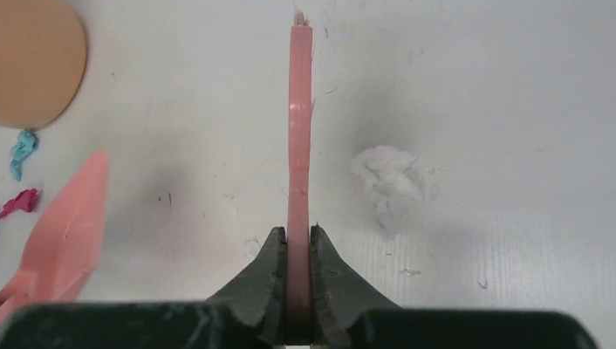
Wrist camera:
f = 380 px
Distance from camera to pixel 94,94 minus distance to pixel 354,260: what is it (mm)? The depth of pixel 94,94 exceeds that of pixel 354,260 by 183 millimetres.
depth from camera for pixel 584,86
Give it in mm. The distance between the lens and pixel 584,86 is 309 millimetres.
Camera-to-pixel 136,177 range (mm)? Pixel 136,177 is at a depth of 481 millimetres.
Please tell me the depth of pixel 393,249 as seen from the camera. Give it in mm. The depth of pixel 393,249 is 344 millimetres.
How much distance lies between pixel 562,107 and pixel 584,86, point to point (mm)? The segment joining pixel 562,107 and pixel 584,86 has a length of 23 millimetres.
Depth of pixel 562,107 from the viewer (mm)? Seen from the camera, pixel 562,107 lies at a depth of 312 millimetres.
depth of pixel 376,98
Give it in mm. The depth of pixel 376,98 is 376 millimetres.
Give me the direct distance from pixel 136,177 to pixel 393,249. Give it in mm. The real-world distance between pixel 136,177 and pixel 393,249 is approximately 336 millimetres.
